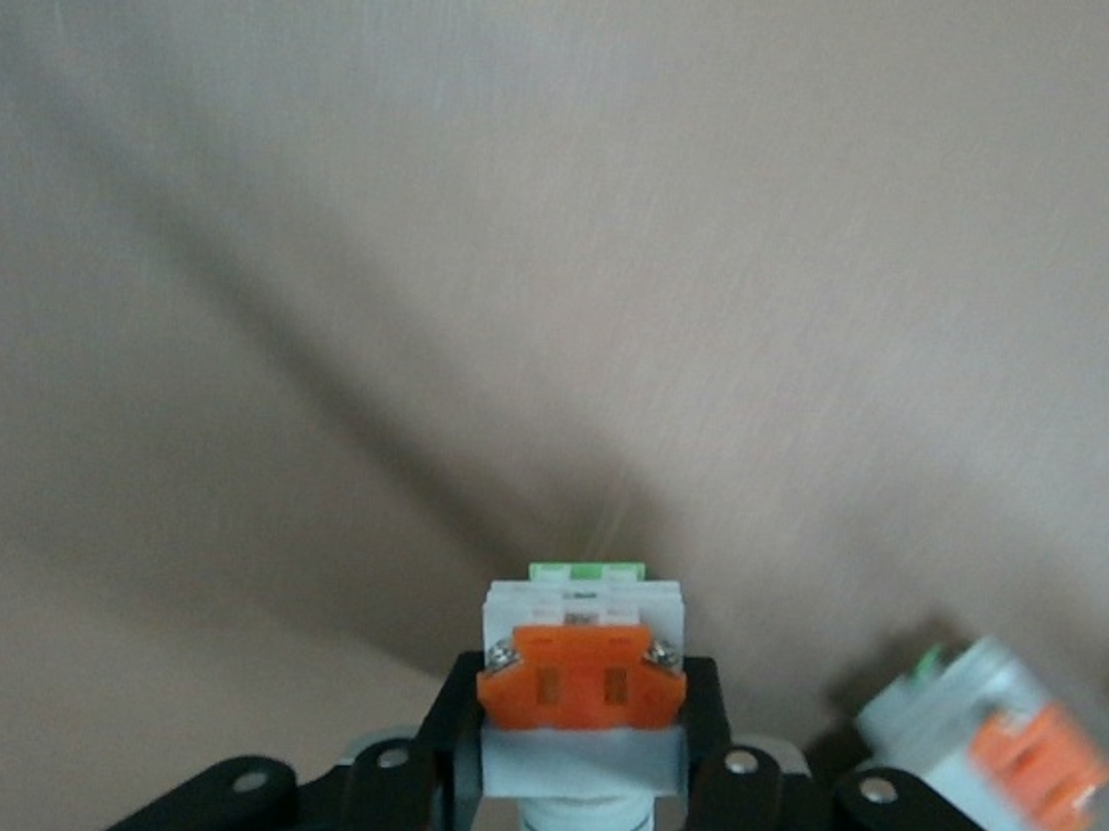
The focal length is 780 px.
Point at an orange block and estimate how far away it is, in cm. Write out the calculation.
Location: (581, 678)
Opposite edges: (479, 676), (683, 676)
Span in pixels = 683 - 479 = 204 px
True span: about 3.5 cm
Distance = focal length * true span / span in pixels = 780 * 3.5 / 204 = 13.4 cm
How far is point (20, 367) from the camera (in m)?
0.151
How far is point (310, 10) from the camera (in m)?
0.142
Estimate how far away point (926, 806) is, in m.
0.106
